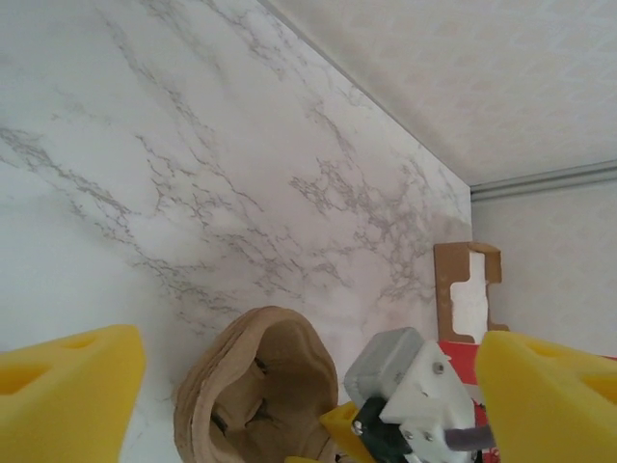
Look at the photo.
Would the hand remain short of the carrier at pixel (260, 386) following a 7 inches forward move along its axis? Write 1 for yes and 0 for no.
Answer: 0
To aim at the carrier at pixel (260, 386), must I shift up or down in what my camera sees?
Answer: Down.
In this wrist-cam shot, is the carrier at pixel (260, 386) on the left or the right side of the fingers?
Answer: Left.
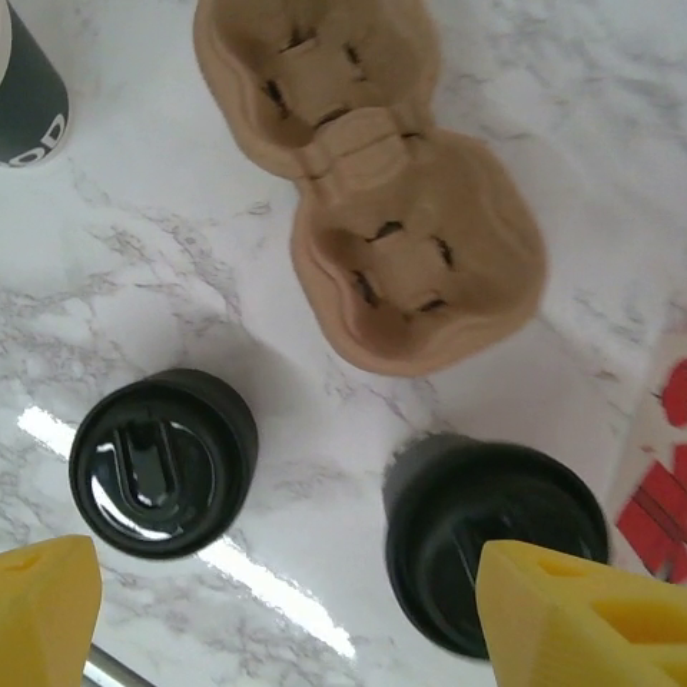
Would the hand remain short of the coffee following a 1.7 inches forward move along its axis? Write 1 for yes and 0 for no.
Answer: 1
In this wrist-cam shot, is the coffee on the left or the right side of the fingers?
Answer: Right.
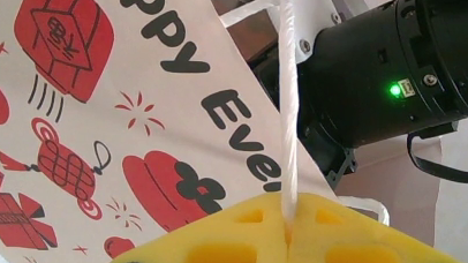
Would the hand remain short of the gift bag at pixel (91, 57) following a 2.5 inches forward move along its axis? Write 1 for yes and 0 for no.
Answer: 1
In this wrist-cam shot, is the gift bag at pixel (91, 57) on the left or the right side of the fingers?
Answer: Left.
